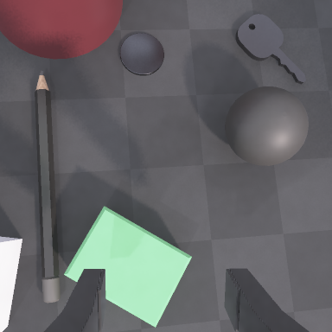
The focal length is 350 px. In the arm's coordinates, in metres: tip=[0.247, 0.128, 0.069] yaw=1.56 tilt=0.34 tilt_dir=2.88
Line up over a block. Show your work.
Block: at (130, 265)
Going straight down, the gripper lands at: (156, 277)
Offset right in the picture ≈ -0.011 m
Offset up in the picture ≈ 0.006 m
Picture right, in the arm's axes = (cos(yaw), sin(yaw)) = (cos(1.56), sin(1.56)) = (0.011, 1.000)
Picture up, in the arm's axes = (-sin(yaw), cos(yaw)) = (-1.000, 0.011)
Move = offset right · picture right + offset up · picture up = -0.011 · (0.011, 1.000) + 0.006 · (-1.000, 0.011) = (-0.006, -0.011) m
Target = tip + move = (0.247, 0.128) + (-0.006, -0.011) = (0.241, 0.117) m
Distance to move = √((-0.006)² + (-0.011)²) = 0.013 m
Already lined up (within 0.02 m)? 0.013 < 0.02, so yes
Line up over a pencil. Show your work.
Pencil: at (47, 193)
Going straight down, the gripper lands at: (156, 277)
Offset right in the picture ≈ -0.052 m
Offset up in the picture ≈ 0.039 m
Picture right, in the arm's axes = (cos(yaw), sin(yaw)) = (cos(1.56), sin(1.56)) = (0.011, 1.000)
Picture up, in the arm's axes = (-sin(yaw), cos(yaw)) = (-1.000, 0.011)
Move = offset right · picture right + offset up · picture up = -0.052 · (0.011, 1.000) + 0.039 · (-1.000, 0.011) = (-0.040, -0.052) m
Target = tip + move = (0.247, 0.128) + (-0.040, -0.052) = (0.207, 0.076) m
Distance to move = √((-0.040)² + (-0.052)²) = 0.066 m
Already lined up (within 0.02 m)? 0.066 ≥ 0.02, so no
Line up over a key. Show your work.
Key: at (265, 43)
Going straight down, the gripper lands at: (156, 277)
Offset right in the picture ≈ 0.068 m
Offset up in the picture ≈ 0.128 m
Picture right, in the arm's axes = (cos(yaw), sin(yaw)) = (cos(1.56), sin(1.56)) = (0.011, 1.000)
Picture up, in the arm's axes = (-sin(yaw), cos(yaw)) = (-1.000, 0.011)
Move = offset right · picture right + offset up · picture up = 0.068 · (0.011, 1.000) + 0.128 · (-1.000, 0.011) = (-0.127, 0.069) m
Target = tip + move = (0.247, 0.128) + (-0.127, 0.069) = (0.120, 0.197) m
Distance to move = √((-0.127)² + 0.069²) = 0.145 m
Already lined up (within 0.02 m)? 0.145 ≥ 0.02, so no
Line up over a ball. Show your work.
Ball: at (266, 125)
Going straight down, the gripper lands at: (156, 277)
Offset right in the picture ≈ 0.048 m
Offset up in the picture ≈ 0.069 m
Picture right, in the arm's axes = (cos(yaw), sin(yaw)) = (cos(1.56), sin(1.56)) = (0.011, 1.000)
Picture up, in the arm's axes = (-sin(yaw), cos(yaw)) = (-1.000, 0.011)
Move = offset right · picture right + offset up · picture up = 0.048 · (0.011, 1.000) + 0.069 · (-1.000, 0.011) = (-0.068, 0.049) m
Target = tip + move = (0.247, 0.128) + (-0.068, 0.049) = (0.179, 0.177) m
Distance to move = √((-0.068)² + 0.049²) = 0.084 m
Already lined up (within 0.02 m)? 0.084 ≥ 0.02, so no
